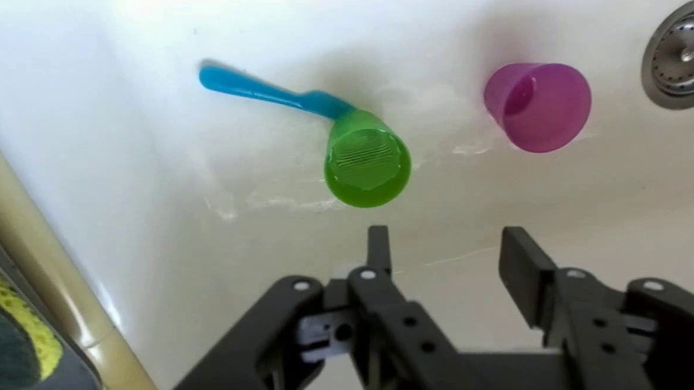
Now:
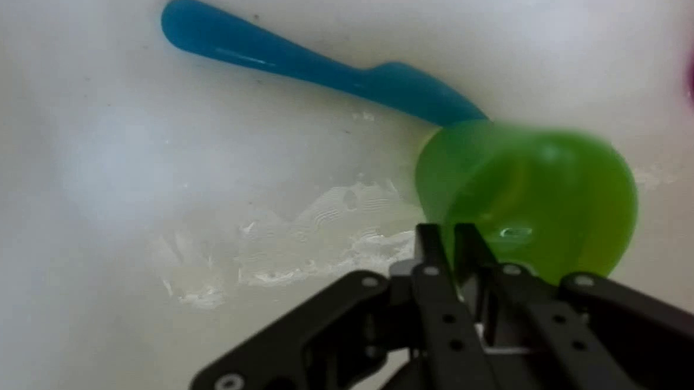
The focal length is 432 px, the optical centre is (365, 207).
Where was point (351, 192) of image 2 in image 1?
[297, 156]
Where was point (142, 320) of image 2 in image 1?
[194, 218]
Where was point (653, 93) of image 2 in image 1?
[463, 104]
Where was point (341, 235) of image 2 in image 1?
[293, 178]
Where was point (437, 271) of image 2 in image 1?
on the gripper
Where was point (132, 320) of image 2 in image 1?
[189, 218]
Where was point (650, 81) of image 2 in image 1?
[460, 98]
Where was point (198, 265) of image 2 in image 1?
[220, 192]
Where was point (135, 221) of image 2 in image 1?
[189, 170]
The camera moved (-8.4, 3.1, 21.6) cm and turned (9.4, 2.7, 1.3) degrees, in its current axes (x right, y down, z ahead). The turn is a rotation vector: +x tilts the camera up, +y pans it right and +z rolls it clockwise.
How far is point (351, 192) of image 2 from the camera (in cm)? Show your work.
Same point in image 1: (297, 156)
Lens distortion: small
Corrected for the turn = (297, 156) rotated by (-9.4, -2.7, -1.3) degrees = (276, 229)
Disparity in x = 276 − 351 = -75 px
Pixels from centre = 276 − 365 = -89 px
Depth = (focal length × move right − pixels from centre × move ahead) ÷ disparity = (432 × (-8.4) − (-89) × 21.6) ÷ (-75) = (-3628.8 − (-1922.4)) ÷ (-75) = -1706.4 ÷ (-75) = 22.8 cm
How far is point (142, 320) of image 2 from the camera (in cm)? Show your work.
Same point in image 1: (194, 218)
Lens distortion: small
Corrected for the turn = (194, 218) rotated by (-9.4, -2.7, -1.3) degrees = (168, 295)
Disparity in x = 168 − 142 = 26 px
Pixels from centre = 168 − 365 = -197 px
Depth = (focal length × move right − pixels from centre × move ahead) ÷ disparity = (432 × (-8.4) − (-197) × 21.6) ÷ 26 = (-3628.8 − (-4255.2)) ÷ 26 = 626.4 ÷ 26 = 24.1 cm
